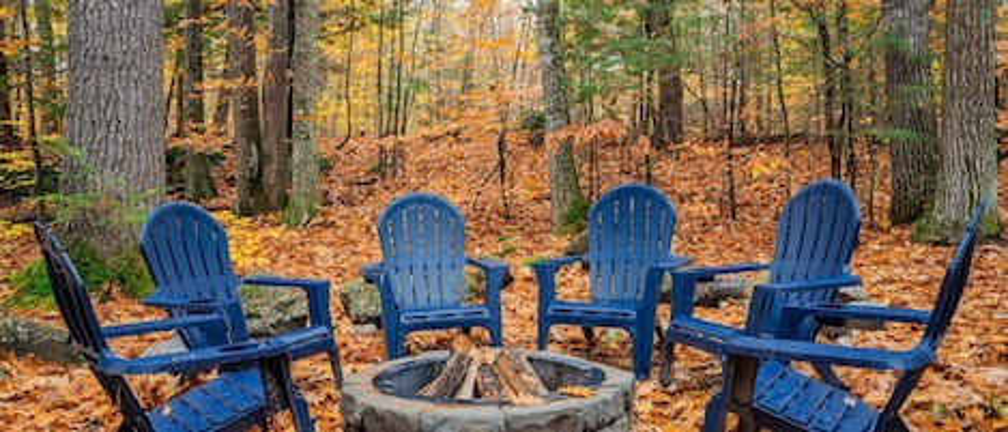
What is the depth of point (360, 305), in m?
5.086
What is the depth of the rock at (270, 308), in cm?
472.7
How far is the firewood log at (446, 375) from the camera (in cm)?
280.5
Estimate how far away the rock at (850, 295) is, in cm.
474.2
